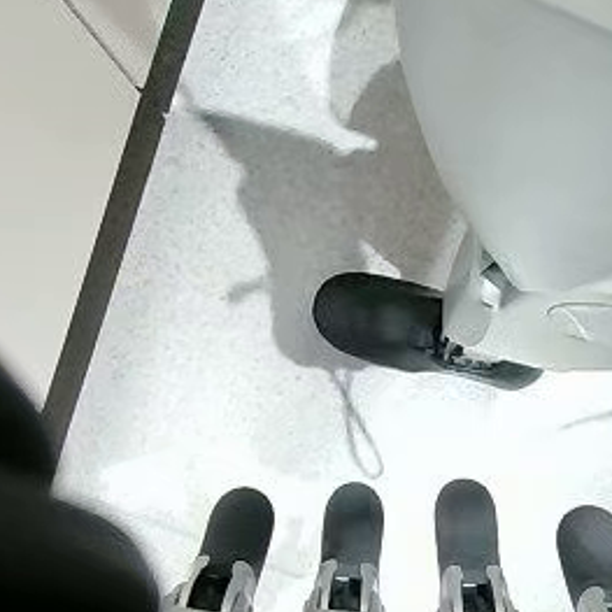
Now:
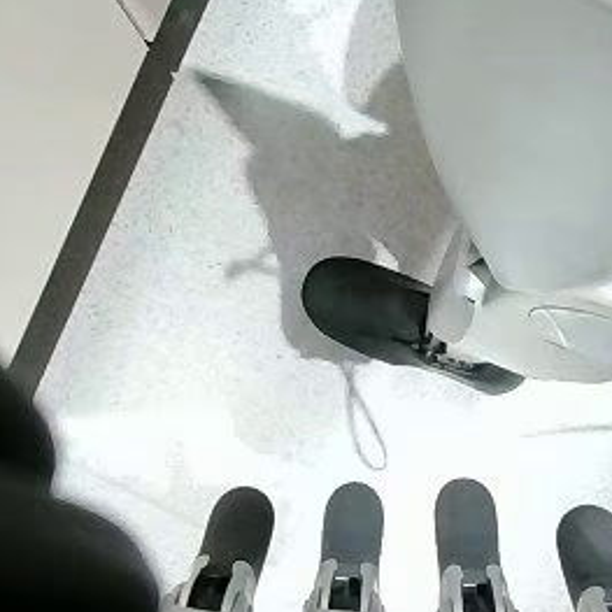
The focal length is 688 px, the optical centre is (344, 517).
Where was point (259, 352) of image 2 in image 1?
[277, 375]
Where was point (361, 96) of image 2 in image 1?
[350, 113]
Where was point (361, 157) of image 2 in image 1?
[357, 173]
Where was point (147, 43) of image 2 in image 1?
[139, 89]
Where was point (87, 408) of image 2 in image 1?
[115, 451]
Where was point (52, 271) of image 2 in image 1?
[71, 322]
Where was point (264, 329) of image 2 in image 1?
[278, 352]
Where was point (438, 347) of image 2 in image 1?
[454, 351]
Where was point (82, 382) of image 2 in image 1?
[110, 427]
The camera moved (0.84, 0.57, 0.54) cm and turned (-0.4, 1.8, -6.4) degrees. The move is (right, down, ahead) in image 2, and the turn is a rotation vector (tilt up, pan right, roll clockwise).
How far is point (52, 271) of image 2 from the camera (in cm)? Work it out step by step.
Same point in image 1: (71, 322)
Lens distortion: small
Without the rotation = (71, 322) rotated by (0.4, -1.8, 6.4) degrees = (69, 283)
Parallax in x = 69 - 52 = 17 px
Pixels from centre = 69 - 344 = -275 px
Depth = (focal length * move right - pixels from centre * move ahead) / parallax = (688 * 0.84 - (-275) * 0.54) / 17 = (577.92 - (-148.5)) / 17 = 726.42 / 17 = 42.7 cm
